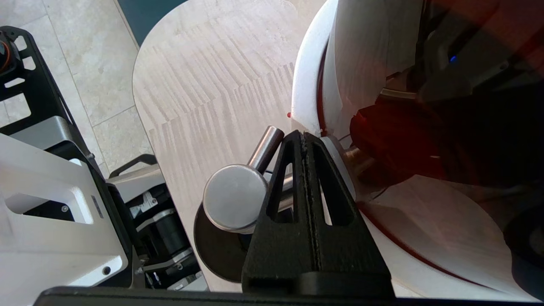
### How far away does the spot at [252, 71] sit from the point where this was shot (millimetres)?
415 mm

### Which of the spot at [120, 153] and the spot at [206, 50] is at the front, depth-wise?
The spot at [206, 50]

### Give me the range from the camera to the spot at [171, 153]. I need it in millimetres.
390 mm

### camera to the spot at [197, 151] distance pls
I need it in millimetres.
387 mm

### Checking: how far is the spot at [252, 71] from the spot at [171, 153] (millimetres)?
170 mm

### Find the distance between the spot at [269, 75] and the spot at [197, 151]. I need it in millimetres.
154 mm

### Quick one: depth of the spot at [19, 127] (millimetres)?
465 mm

